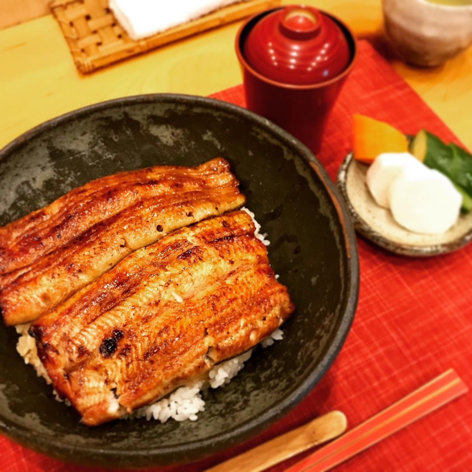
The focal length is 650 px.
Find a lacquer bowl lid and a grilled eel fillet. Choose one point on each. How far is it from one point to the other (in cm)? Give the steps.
Lacquer bowl lid: at (297, 46), depth: about 39.0 cm
Grilled eel fillet: at (161, 317), depth: about 32.2 cm
Gap in the image plane: about 17.0 cm
Depth gap = 39.0 - 32.2 = 6.8 cm
Distance = sqrt(gap in the image plane^2 + depth gap^2) = sqrt(17.0^2 + 6.8^2) = 18.3 cm
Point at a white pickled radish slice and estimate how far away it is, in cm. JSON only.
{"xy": [424, 200], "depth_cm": 40.9}
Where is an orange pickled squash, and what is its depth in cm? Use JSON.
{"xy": [375, 139], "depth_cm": 43.5}
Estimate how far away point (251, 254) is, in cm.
34.5
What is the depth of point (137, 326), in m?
0.319
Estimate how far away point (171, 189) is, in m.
0.361
